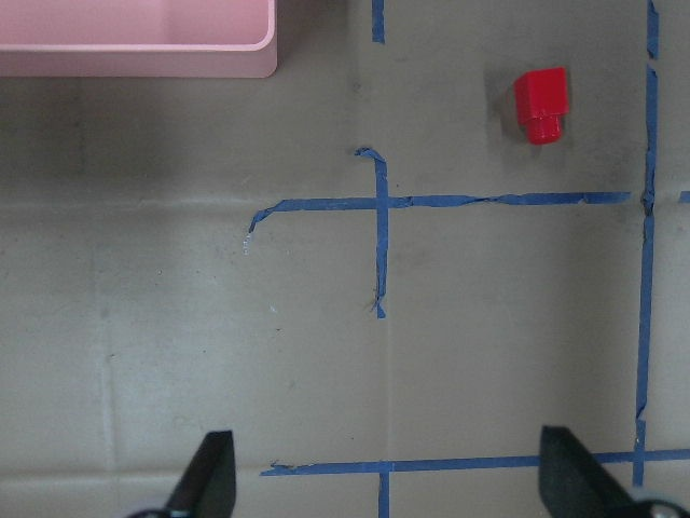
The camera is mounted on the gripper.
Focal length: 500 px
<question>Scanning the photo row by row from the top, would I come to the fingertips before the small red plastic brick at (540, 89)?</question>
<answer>No.</answer>
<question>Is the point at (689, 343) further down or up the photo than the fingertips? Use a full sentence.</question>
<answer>In the photo, the point at (689, 343) appears further up.</answer>
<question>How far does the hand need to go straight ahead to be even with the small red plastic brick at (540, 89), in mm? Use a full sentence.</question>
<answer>Only counting the approach direction, the small red plastic brick at (540, 89) is forward of the fingertip plane by 262mm.</answer>
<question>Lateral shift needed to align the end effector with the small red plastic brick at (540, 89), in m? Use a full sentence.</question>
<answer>The arm's lateral step to align the jaws with the small red plastic brick at (540, 89) is 0.14m to the right.</answer>
